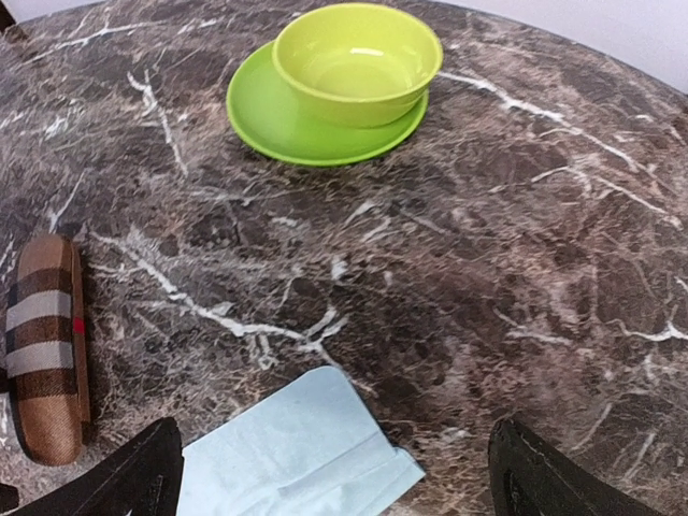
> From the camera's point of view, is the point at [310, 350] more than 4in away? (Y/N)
Y.
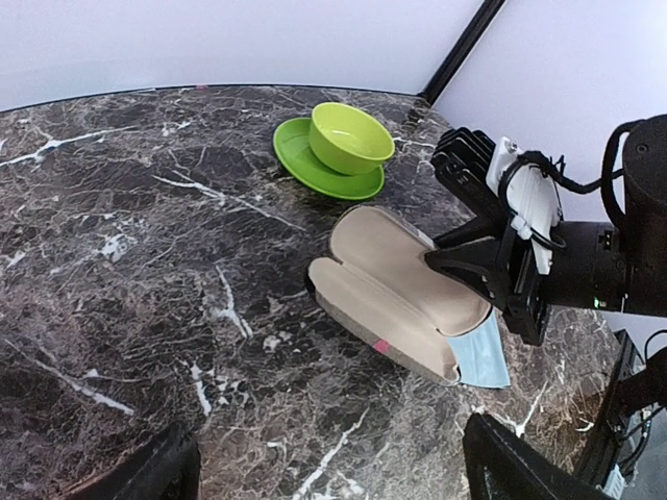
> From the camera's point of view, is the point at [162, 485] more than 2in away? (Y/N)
Y.
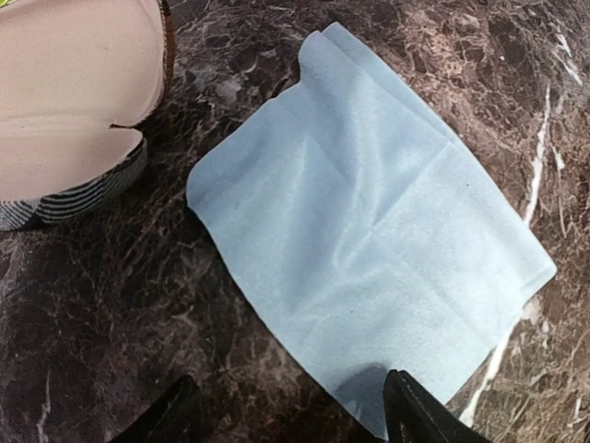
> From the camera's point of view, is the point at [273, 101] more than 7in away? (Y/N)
N.
